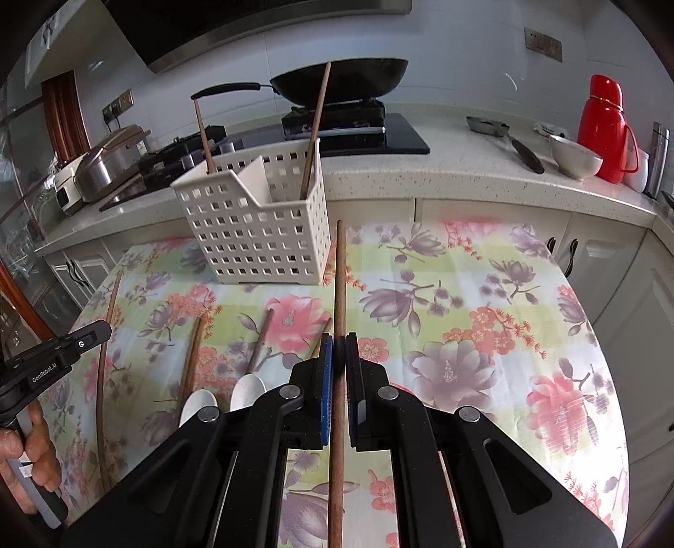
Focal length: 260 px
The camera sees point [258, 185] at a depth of 26.7 centimeters.
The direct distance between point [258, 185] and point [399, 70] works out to 38.6 centimeters.
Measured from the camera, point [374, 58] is 32.7 centimeters away.
